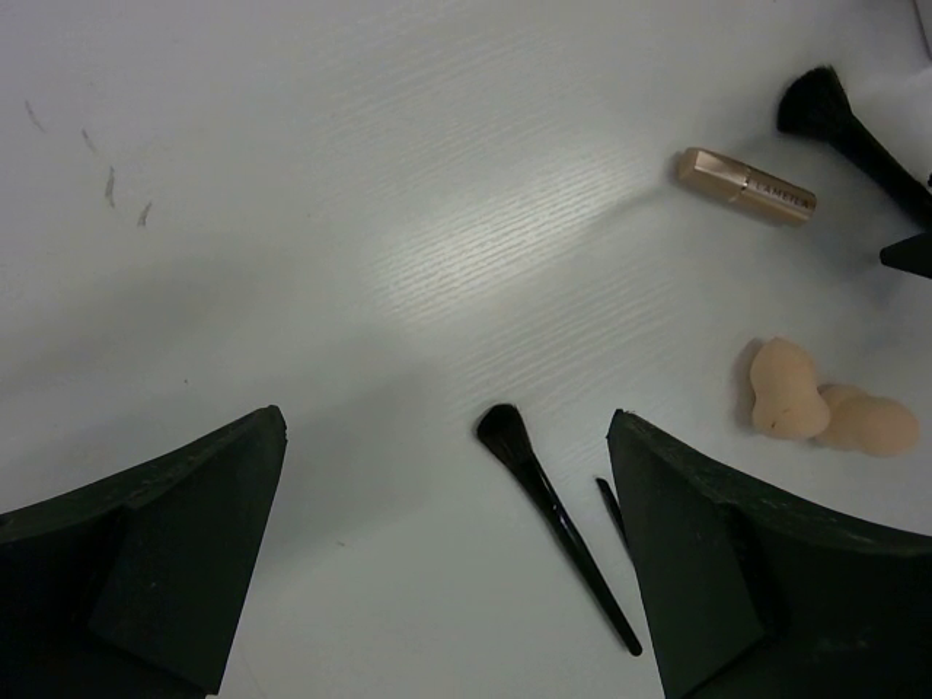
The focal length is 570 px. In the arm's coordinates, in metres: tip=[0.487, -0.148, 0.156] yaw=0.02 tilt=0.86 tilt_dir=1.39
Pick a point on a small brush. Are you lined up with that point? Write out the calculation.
Small brush: pixel (546, 495)
Going straight down, the gripper lands at: (395, 379)
Error right in the image ≈ 0.079 m
Error up in the image ≈ -0.065 m
Image right, in the arm's axes = (cos(yaw), sin(yaw)) = (cos(0.02), sin(0.02)) = (1.000, 0.020)
Image up, in the arm's axes = (-sin(yaw), cos(yaw)) = (-0.020, 1.000)
Move = error right × image right + error up × image up = 0.079 × (1.000, 0.020) + (-0.065) × (-0.020, 1.000) = (0.080, -0.063) m
Target = tip + move = (0.487, -0.148) + (0.080, -0.063) = (0.567, -0.211) m
Distance to move = √(0.080² + (-0.063)²) = 0.102 m
Lined up (within 0.02 m)? 0.102 ≥ 0.02, so no
